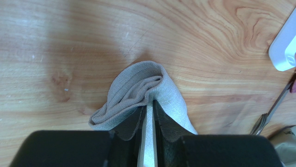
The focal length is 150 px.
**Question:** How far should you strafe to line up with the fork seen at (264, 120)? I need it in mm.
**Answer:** 261 mm right.

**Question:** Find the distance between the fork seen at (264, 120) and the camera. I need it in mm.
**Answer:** Approx. 338 mm.

